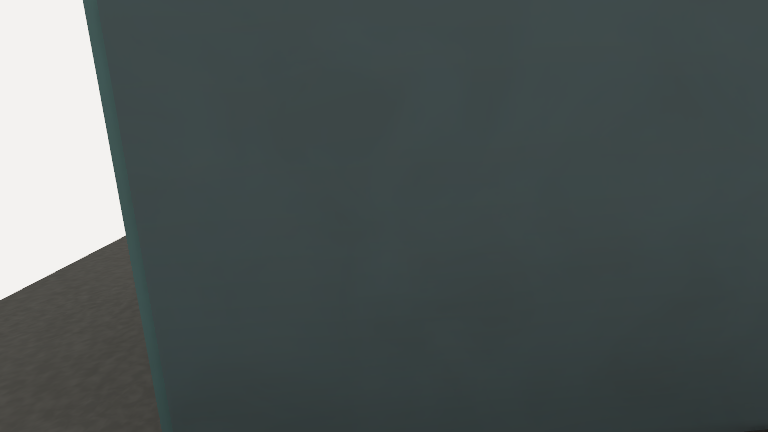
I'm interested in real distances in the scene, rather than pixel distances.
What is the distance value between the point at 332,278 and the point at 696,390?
109.7 cm

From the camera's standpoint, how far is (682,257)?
3.698 ft

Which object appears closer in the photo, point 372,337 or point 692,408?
point 372,337

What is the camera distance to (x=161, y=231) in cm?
100.4

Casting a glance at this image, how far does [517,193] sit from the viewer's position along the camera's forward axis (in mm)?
1052

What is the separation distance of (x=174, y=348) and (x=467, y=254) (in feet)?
2.546

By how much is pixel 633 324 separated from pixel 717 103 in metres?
0.600

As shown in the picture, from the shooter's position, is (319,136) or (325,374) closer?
(319,136)

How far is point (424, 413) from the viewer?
1.170 meters

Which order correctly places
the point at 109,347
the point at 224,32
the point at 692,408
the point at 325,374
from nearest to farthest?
the point at 224,32 → the point at 325,374 → the point at 692,408 → the point at 109,347

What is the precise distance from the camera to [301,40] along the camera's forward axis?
93.6 cm

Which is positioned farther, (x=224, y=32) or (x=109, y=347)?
(x=109, y=347)

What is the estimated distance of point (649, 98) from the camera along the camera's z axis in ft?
3.367

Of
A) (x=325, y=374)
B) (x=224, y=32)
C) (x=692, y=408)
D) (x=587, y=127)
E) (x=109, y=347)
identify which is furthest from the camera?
(x=109, y=347)

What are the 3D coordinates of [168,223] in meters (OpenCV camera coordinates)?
(-0.507, 0.018, 1.001)

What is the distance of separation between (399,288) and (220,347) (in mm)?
479

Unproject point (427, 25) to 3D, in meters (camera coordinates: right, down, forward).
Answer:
(0.097, -0.426, 0.950)

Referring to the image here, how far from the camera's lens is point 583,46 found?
98.7 cm

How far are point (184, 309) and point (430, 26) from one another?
35.10 inches

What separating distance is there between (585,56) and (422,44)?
38.5cm

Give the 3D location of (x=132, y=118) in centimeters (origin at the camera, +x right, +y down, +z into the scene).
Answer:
(-55.8, -21.6, 94.4)

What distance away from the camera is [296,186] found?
1006mm

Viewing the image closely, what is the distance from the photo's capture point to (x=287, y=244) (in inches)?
40.74
